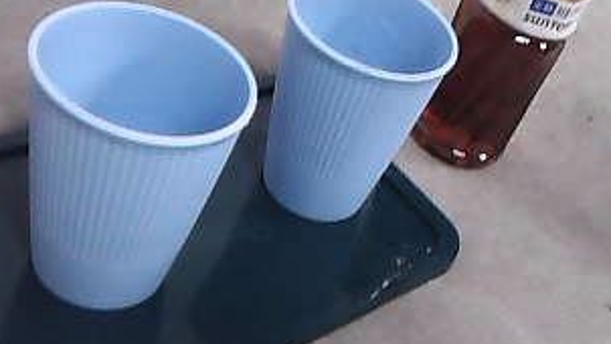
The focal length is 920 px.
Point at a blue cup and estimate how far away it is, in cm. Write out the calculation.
Position in the image: (140, 94)
Edge pixels: (141, 4), (145, 297)
Apparent size = sqrt((145 - 141)^2 + (297 - 4)^2) = 293 px
Physical size: about 12.4 cm
Distance from the camera = focal length * physical size / apparent size = 920 * 12.4 / 293 = 38.9 cm
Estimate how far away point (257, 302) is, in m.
0.43
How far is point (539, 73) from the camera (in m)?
0.52
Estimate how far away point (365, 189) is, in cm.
48.1
